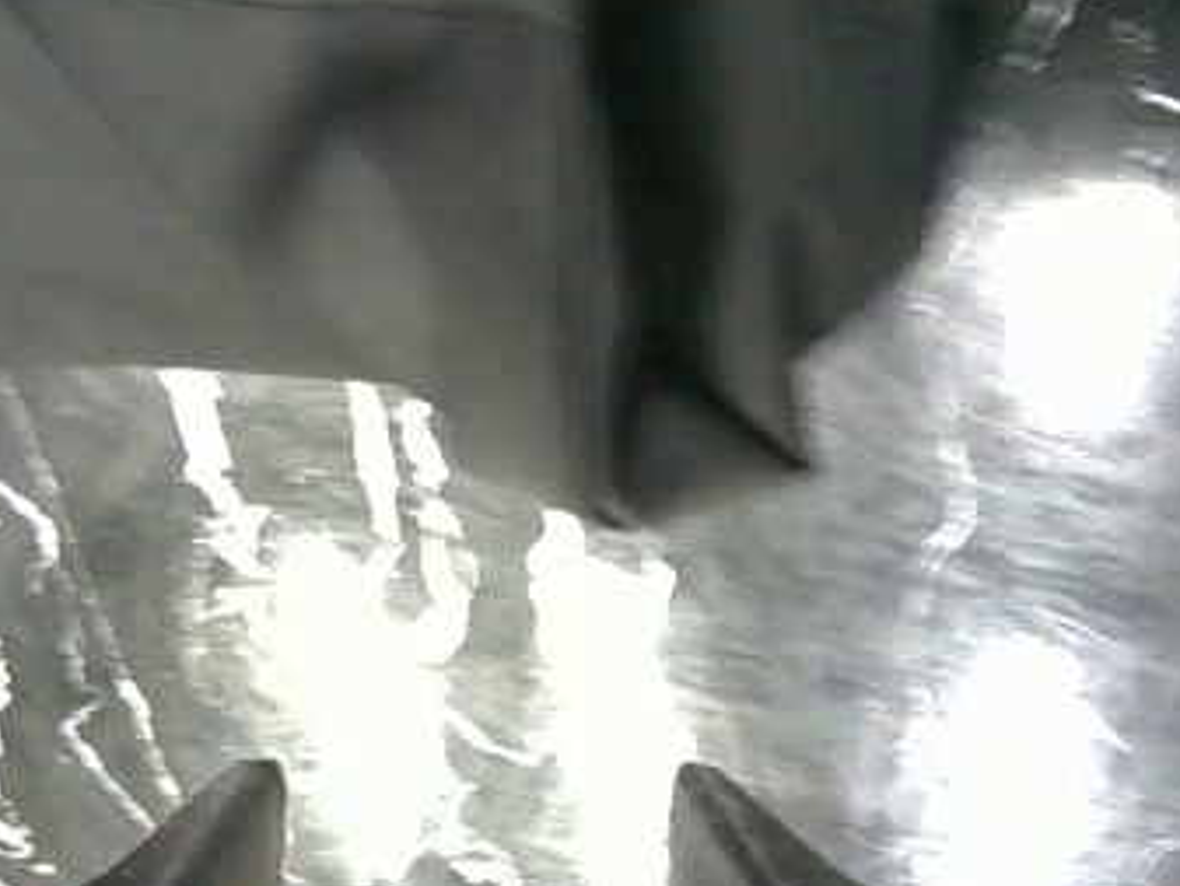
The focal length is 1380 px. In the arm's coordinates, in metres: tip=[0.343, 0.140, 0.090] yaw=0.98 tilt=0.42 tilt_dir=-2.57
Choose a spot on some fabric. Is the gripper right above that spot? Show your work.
Fabric: pixel (509, 89)
Going straight down, the gripper lands at: (619, 523)
Error right in the image: about -0.020 m
Error up in the image: about 0.054 m
Image right, in the arm's axes = (cos(yaw), sin(yaw)) = (cos(0.98), sin(0.98)) = (0.557, 0.830)
Image up, in the arm's axes = (-sin(yaw), cos(yaw)) = (-0.830, 0.557)
Move = error right * image right + error up * image up = -0.020 * (0.557, 0.830) + 0.054 * (-0.830, 0.557) = (-0.056, 0.013) m
Goal = tip + move = (0.343, 0.140) + (-0.056, 0.013) = (0.287, 0.153) m
Length of the move = sqrt((-0.056)^2 + 0.013^2) = 0.057 m
Lined up (within 0.02 m)? 0.057 >= 0.02, so no
